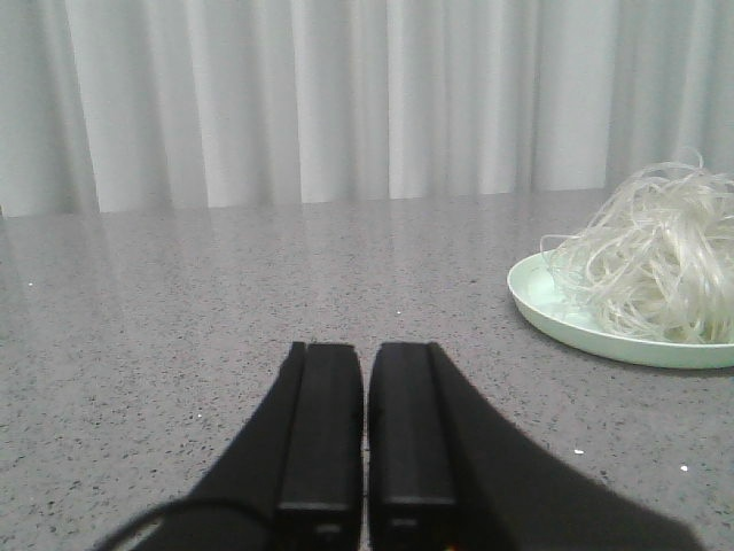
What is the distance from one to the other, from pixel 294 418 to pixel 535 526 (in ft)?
0.132

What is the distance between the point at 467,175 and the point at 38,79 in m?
0.612

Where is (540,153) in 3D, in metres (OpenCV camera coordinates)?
(0.251, -0.140, 0.819)

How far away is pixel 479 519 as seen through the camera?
68mm

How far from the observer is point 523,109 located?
79.7 centimetres

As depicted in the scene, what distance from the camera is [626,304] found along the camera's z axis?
0.347 meters

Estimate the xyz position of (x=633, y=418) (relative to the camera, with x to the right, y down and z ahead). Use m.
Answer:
(0.132, 0.084, 0.282)

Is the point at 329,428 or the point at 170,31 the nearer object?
the point at 329,428

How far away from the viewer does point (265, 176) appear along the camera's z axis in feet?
2.698

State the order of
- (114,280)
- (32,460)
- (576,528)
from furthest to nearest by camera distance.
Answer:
1. (114,280)
2. (32,460)
3. (576,528)

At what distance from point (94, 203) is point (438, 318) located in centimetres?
63.8

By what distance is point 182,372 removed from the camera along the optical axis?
1.156 feet

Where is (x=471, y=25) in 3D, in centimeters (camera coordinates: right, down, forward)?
(13.8, -29.8, 75.3)

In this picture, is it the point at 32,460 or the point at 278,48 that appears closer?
the point at 32,460

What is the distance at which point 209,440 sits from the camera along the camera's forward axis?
0.284 m

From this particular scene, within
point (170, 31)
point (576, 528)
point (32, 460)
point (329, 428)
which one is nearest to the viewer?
point (576, 528)

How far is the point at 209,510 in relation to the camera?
2.57 inches

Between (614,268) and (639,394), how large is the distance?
0.306 feet

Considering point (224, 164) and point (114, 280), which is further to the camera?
point (224, 164)

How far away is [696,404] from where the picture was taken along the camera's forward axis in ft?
0.954

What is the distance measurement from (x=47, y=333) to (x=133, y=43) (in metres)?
0.491

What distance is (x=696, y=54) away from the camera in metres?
0.757

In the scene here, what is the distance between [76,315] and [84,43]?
45.9 cm
